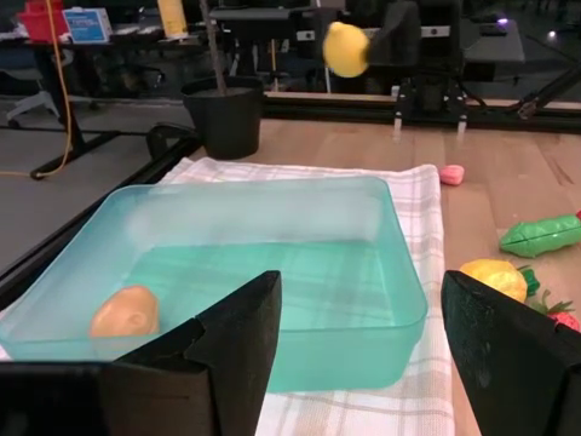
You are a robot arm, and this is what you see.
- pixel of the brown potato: 125,310
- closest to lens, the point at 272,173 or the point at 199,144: the point at 272,173
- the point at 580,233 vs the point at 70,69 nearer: the point at 580,233
